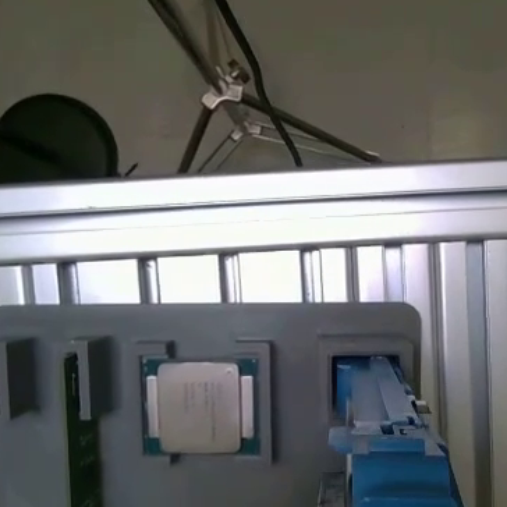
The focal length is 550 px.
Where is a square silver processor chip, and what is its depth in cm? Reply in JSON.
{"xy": [199, 393], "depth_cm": 25.1}
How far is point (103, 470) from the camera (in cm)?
26.1
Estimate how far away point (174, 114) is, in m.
1.07
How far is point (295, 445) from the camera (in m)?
0.26
